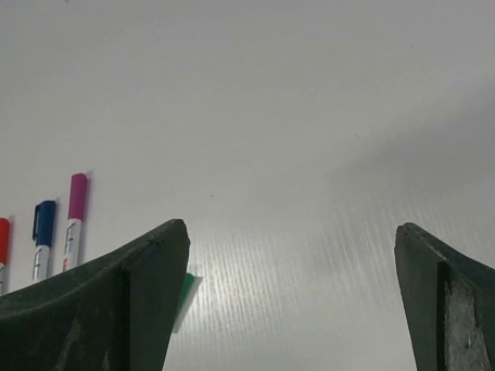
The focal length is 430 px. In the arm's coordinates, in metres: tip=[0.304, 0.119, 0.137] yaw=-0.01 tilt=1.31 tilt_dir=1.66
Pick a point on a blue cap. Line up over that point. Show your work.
Blue cap: at (45, 210)
Spot straight below the gripper: (377, 287)
Gap right in the image ≈ -0.280 m
Gap up in the image ≈ 0.075 m
Image right, in the arm's axes = (cos(yaw), sin(yaw)) = (cos(-0.01), sin(-0.01)) = (1.000, -0.010)
Image up, in the arm's axes = (-sin(yaw), cos(yaw)) = (0.010, 1.000)
Move = gap right × image right + gap up × image up = -0.280 × (1.000, -0.010) + 0.075 × (0.010, 1.000) = (-0.279, 0.078) m
New position = tip + move = (0.304, 0.119) + (-0.279, 0.078) = (0.025, 0.197) m
Distance to move = √((-0.279)² + 0.078²) = 0.290 m
Lined up to begin with (within 0.02 m)? 0.290 ≥ 0.02, so no
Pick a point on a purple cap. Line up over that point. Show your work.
Purple cap: at (78, 182)
Spot straight below the gripper: (377, 287)
Gap right in the image ≈ -0.250 m
Gap up in the image ≈ 0.099 m
Image right, in the arm's axes = (cos(yaw), sin(yaw)) = (cos(-0.01), sin(-0.01)) = (1.000, -0.010)
Image up, in the arm's axes = (-sin(yaw), cos(yaw)) = (0.010, 1.000)
Move = gap right × image right + gap up × image up = -0.250 × (1.000, -0.010) + 0.099 × (0.010, 1.000) = (-0.249, 0.102) m
New position = tip + move = (0.304, 0.119) + (-0.249, 0.102) = (0.055, 0.221) m
Distance to move = √((-0.249)² + 0.102²) = 0.269 m
Lined up to begin with (within 0.02 m)? 0.269 ≥ 0.02, so no
